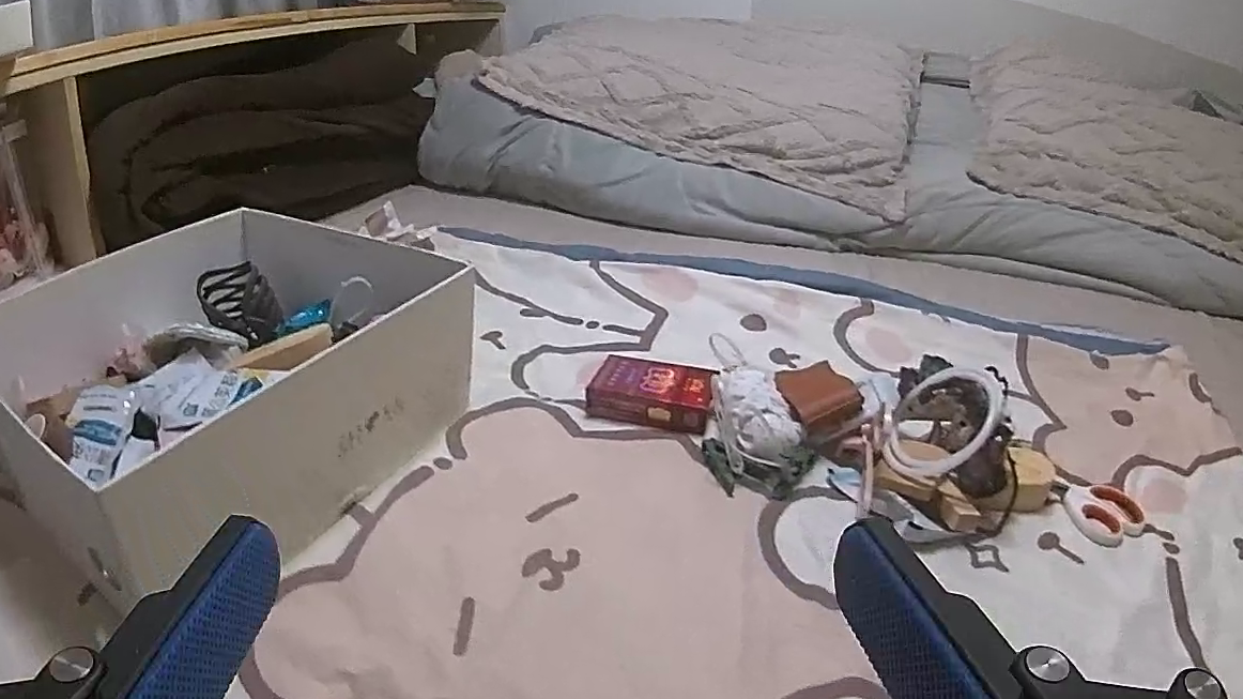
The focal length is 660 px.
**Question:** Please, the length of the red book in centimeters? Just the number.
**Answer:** 8.8

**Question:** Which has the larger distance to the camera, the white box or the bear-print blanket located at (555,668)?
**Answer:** white box

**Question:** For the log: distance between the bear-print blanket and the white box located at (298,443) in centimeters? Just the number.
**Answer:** 17.5

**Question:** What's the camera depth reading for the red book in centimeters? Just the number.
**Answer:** 45.7

